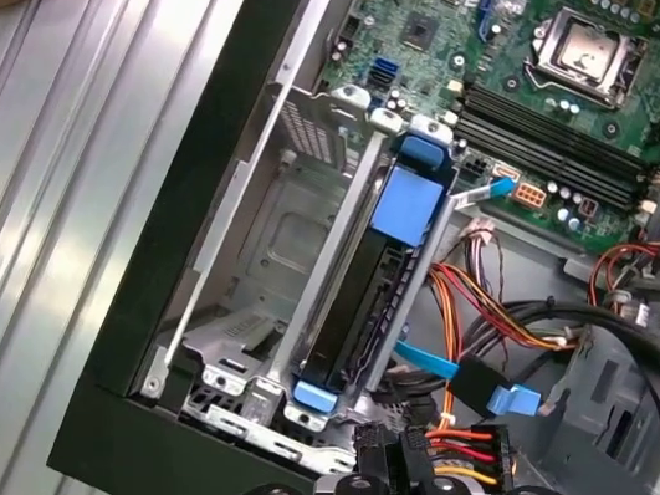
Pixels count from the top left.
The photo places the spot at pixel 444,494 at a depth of 10.8 cm.
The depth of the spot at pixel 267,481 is 18.0 cm.
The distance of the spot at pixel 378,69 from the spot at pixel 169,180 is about 20.0 cm.
